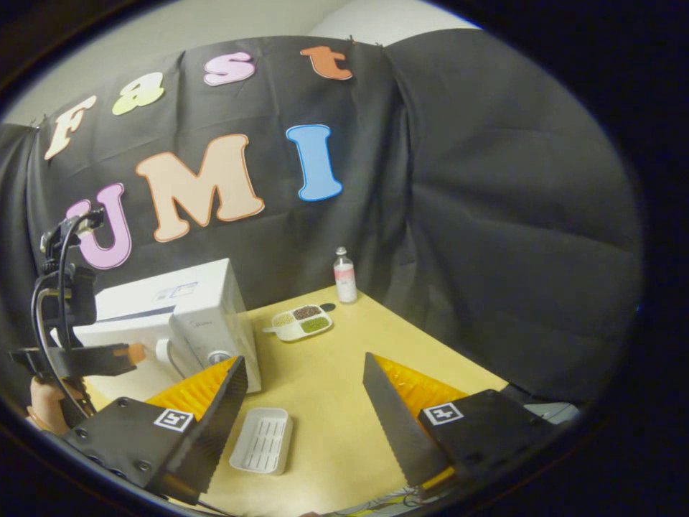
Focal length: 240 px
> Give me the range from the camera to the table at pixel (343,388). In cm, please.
38.4
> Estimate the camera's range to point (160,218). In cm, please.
52.0
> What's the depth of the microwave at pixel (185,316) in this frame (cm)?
26.8
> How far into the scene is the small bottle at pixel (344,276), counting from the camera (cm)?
68.2
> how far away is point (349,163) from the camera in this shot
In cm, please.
75.0
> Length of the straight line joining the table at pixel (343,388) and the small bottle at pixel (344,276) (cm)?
37.3
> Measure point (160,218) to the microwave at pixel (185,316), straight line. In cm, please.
46.9
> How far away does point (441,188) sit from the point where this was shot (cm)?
78.9
